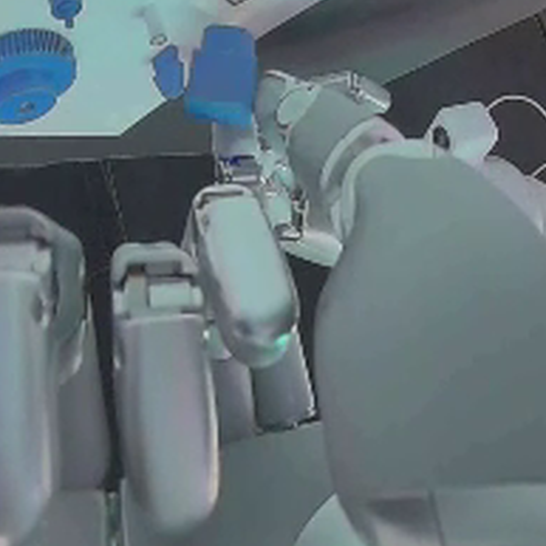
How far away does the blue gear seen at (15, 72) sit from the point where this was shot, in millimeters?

Approximately 152 millimeters.

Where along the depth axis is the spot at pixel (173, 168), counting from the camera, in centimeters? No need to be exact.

About 94 centimeters from the camera.

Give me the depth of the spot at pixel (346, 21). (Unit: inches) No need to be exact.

The depth is 11 inches.

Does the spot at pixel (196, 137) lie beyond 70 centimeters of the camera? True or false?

False.

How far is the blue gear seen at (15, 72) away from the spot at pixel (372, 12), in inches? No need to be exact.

Around 11 inches, point to point.

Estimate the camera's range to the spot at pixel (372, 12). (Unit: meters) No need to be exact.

Somewhere near 0.29 meters.

